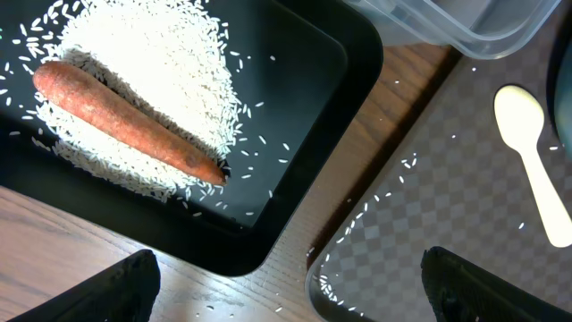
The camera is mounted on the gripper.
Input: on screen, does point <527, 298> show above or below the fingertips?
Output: Below
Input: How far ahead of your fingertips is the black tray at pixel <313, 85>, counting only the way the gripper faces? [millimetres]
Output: 138 millimetres
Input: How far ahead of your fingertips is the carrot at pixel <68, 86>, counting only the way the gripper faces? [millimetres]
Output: 99 millimetres
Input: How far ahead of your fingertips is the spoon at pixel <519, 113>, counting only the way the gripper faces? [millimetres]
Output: 144 millimetres
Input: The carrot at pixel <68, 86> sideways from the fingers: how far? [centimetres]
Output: Left by 12.8 centimetres
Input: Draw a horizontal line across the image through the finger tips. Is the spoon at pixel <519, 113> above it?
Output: Yes
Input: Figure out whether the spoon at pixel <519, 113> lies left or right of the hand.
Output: Right
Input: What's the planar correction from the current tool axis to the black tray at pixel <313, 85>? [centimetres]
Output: Right by 1.8 centimetres, then up by 3.0 centimetres
